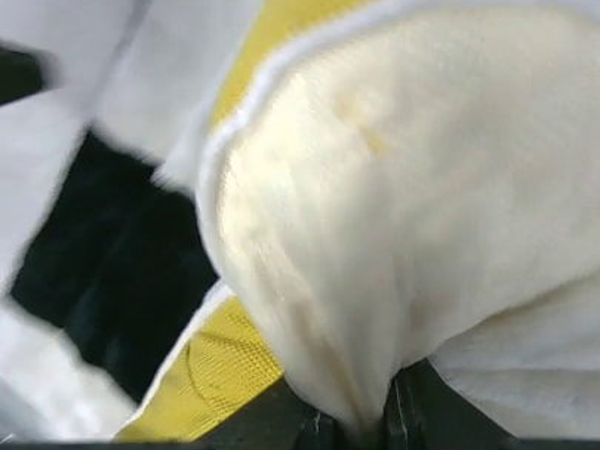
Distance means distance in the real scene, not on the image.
Point (116,200) and point (28,224) are 6.0 cm apart.
Point (190,144) has a depth from the camera of 26.4 cm.
The depth of point (101,339) is 32.0 cm.
The camera's distance to point (225,45) comes out to 23.6 cm.
From the viewpoint of this photo, point (80,390) is 35.5 cm away.
Measured from the camera, point (116,200) is 29.5 cm away.
The camera is separated from point (28,224) by 32.2 cm.
Point (74,85) lies at roughly 27.2 cm from the camera.
